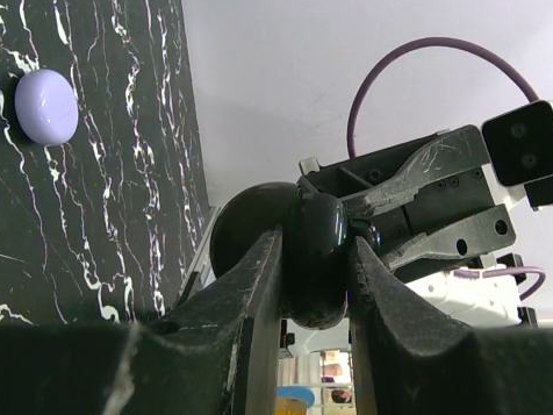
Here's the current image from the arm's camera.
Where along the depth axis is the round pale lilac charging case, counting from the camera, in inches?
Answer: 11.1 inches
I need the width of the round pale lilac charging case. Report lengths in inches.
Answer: 1.6 inches
